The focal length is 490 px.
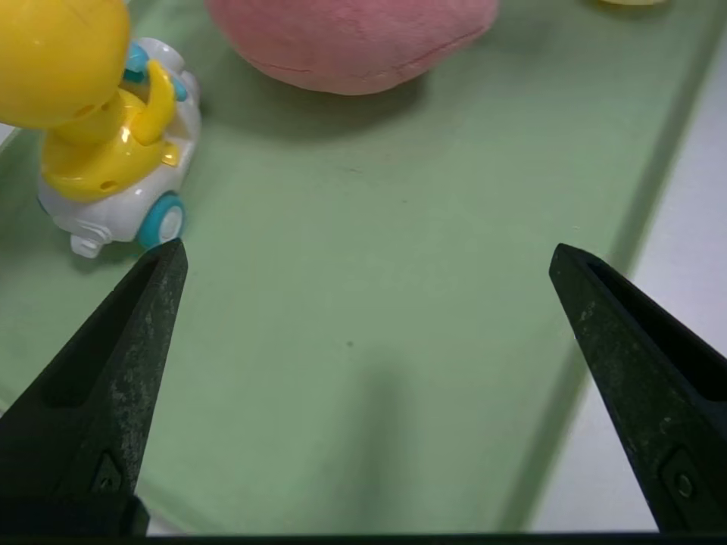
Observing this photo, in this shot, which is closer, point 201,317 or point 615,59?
point 201,317

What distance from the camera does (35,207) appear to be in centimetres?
21.7

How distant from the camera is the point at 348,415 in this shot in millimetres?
191

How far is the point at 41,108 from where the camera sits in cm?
13.0

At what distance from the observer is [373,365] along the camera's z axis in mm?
198

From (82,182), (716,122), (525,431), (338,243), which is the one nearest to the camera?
(82,182)

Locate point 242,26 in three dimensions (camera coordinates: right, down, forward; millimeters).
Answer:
(-46, -94, 183)

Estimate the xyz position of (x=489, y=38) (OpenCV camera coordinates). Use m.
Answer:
(0.063, -0.118, 0.250)

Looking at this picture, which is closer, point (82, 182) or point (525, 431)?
point (82, 182)

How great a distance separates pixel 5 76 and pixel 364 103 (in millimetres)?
153

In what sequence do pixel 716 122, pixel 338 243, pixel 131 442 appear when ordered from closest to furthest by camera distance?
pixel 131 442 → pixel 338 243 → pixel 716 122

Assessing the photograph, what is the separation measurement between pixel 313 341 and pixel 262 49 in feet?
0.39

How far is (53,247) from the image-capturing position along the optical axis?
21.1 centimetres

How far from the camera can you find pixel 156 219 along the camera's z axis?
194 millimetres

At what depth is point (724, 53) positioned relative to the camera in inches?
9.91

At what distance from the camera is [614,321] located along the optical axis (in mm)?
98

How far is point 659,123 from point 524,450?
16.5cm

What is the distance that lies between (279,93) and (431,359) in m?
0.15

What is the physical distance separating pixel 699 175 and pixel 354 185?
15.6 centimetres

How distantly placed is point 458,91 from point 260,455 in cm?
18.8

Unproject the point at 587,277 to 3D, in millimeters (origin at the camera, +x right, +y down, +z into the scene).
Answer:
(48, 1, 108)

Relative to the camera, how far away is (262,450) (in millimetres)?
186

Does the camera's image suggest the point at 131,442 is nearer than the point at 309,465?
Yes
